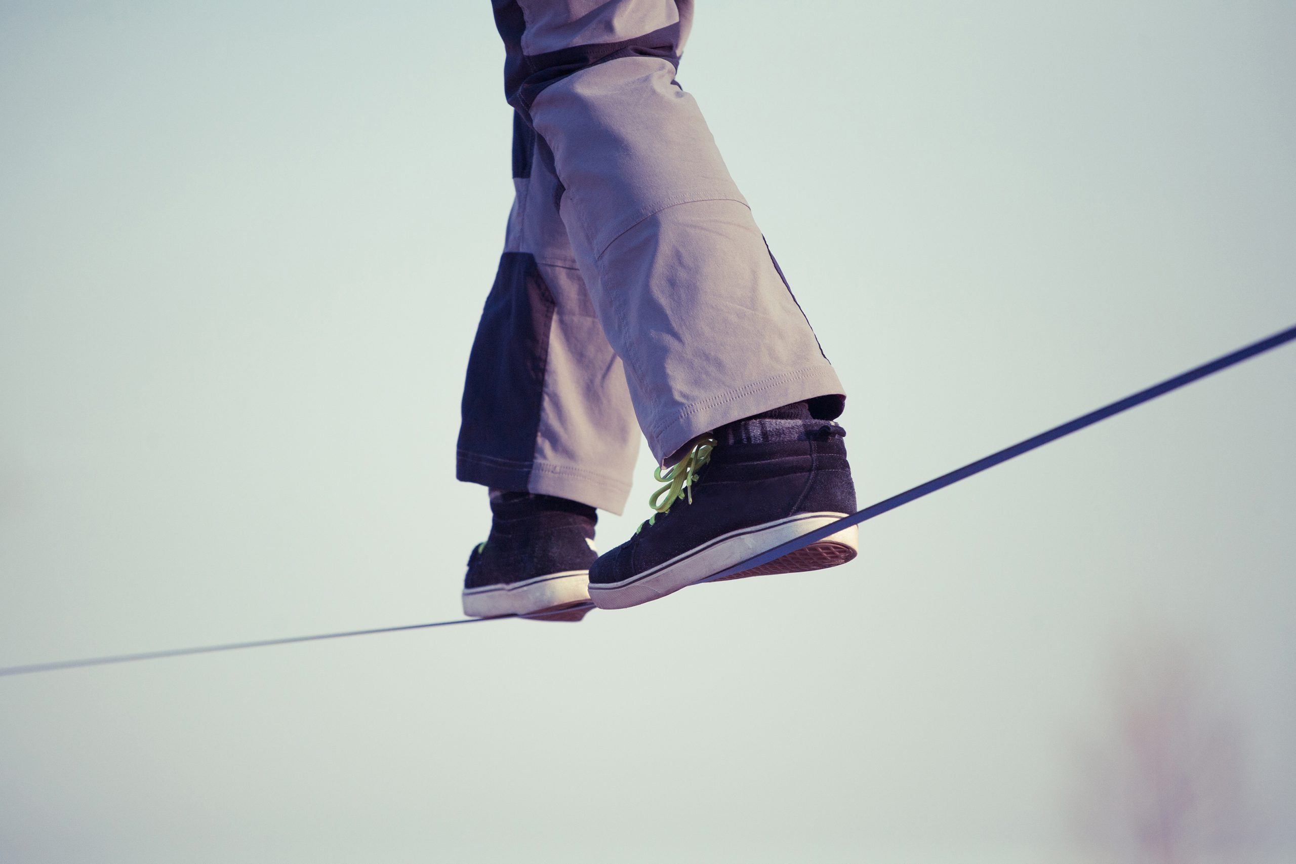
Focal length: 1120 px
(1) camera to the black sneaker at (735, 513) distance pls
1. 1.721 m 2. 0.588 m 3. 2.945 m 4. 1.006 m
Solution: 4
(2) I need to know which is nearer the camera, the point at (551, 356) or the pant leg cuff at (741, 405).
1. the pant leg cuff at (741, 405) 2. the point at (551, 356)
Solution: 1
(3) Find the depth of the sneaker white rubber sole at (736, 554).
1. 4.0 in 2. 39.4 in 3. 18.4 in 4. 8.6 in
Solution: 2
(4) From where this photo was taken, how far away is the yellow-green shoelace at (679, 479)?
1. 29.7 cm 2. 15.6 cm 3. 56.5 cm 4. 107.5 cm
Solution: 4
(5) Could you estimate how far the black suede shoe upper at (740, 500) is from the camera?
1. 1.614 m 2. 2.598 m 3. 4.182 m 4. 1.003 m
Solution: 4
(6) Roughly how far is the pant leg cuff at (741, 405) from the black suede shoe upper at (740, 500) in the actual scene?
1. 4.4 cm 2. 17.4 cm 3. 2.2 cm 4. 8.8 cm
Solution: 4
